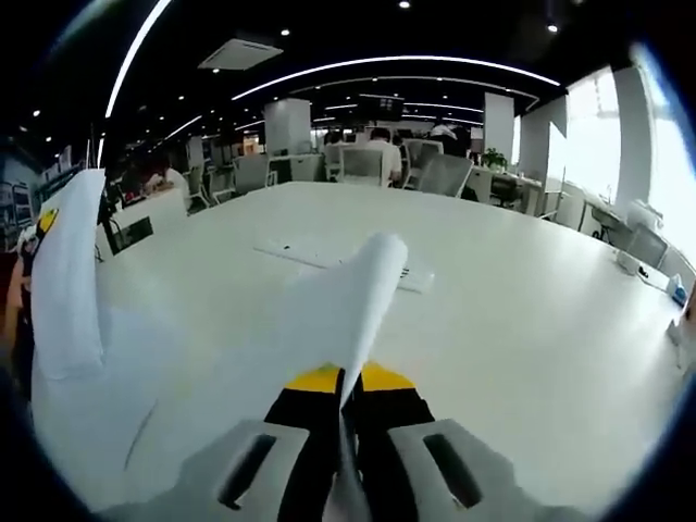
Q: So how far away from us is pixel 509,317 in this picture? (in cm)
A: 22.0 cm
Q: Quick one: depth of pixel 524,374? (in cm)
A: 14.9 cm
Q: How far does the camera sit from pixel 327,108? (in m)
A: 6.030 m
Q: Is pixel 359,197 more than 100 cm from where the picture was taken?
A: no
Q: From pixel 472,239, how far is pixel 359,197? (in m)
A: 0.406 m
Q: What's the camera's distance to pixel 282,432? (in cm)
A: 6.7 cm
